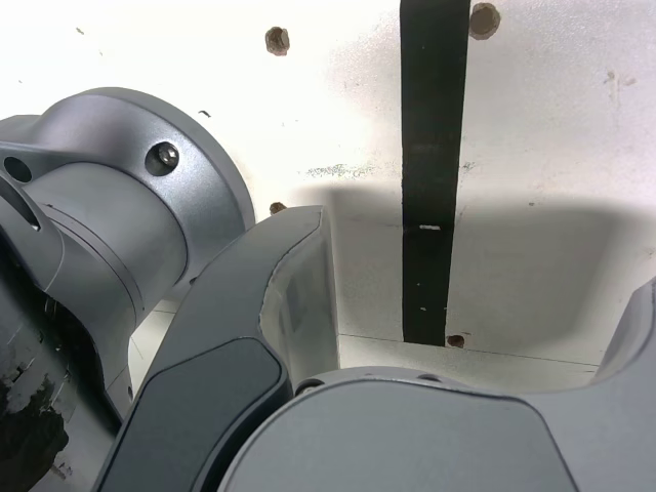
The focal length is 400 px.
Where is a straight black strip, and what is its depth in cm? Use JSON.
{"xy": [434, 25], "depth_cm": 11.8}
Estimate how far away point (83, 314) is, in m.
0.117
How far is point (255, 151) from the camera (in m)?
0.157
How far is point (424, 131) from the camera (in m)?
0.137
